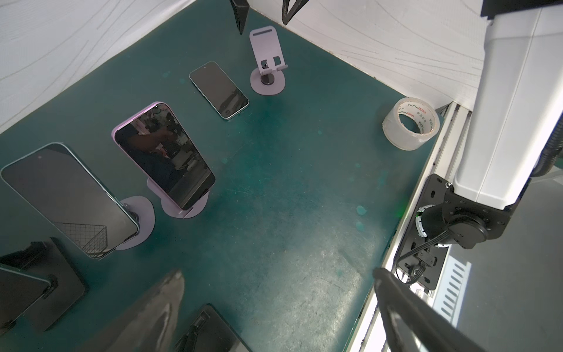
**Question:** Turning the picture 90 degrees clockwise into portrait, which half would hold the tape roll, the top or bottom?
[A] bottom
[B] top
**Answer:** [A] bottom

**Question:** If the arm reached for the image centre instead of the tape roll, which way would it need to shift to reach the tape roll, left or right?
[A] right
[B] left
**Answer:** [A] right

